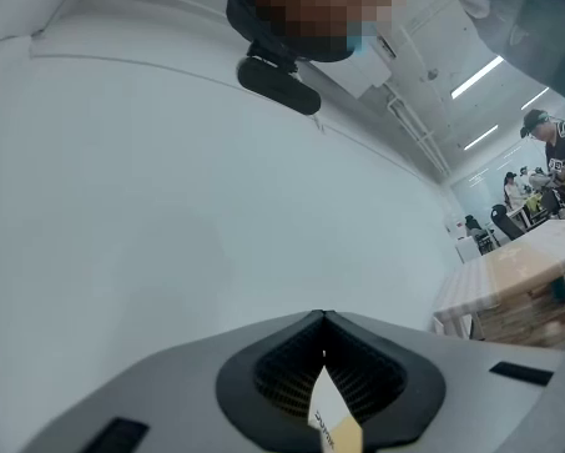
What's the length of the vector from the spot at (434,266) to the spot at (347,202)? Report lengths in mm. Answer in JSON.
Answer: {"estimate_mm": 1110}
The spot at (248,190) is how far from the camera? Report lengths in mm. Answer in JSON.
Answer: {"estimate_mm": 629}
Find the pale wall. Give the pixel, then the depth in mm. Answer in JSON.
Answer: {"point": [171, 210], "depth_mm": 466}
